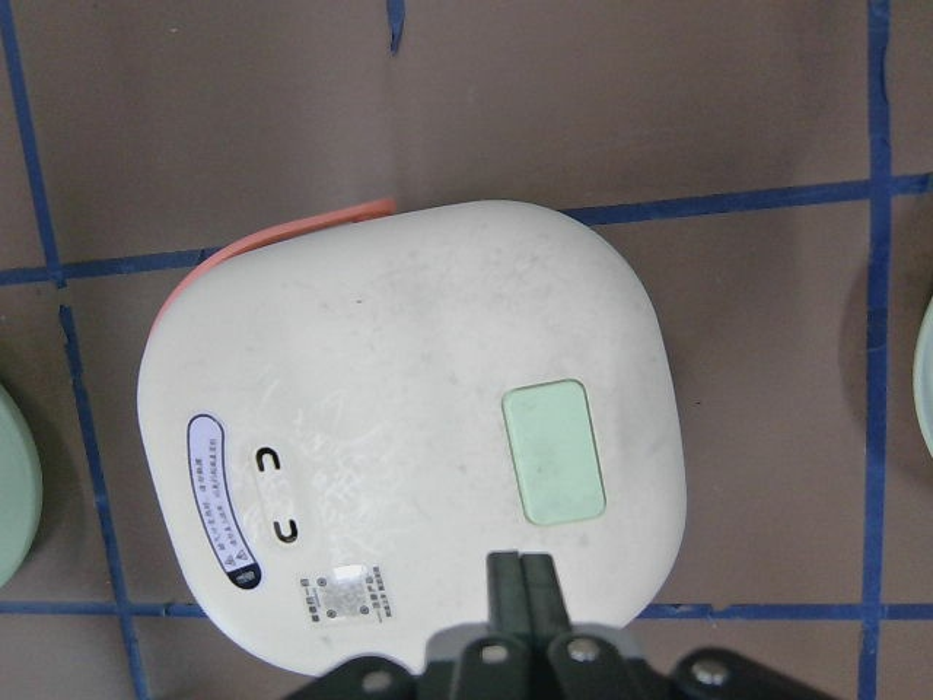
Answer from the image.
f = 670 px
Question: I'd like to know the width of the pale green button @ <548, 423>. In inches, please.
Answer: roughly 1 inch

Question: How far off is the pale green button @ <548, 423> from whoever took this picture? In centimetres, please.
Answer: roughly 20 centimetres

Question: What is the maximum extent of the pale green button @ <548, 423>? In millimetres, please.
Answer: roughly 44 millimetres

